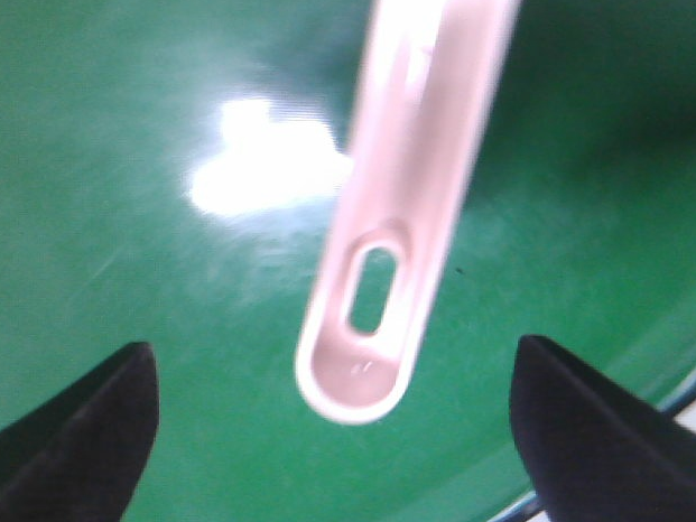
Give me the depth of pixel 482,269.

23.4 centimeters

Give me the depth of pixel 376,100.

16.9 centimeters

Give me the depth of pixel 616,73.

19.6 centimeters

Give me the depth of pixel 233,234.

24.9 centimeters

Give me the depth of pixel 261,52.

21.4 centimeters

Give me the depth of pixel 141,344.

10.8 centimeters

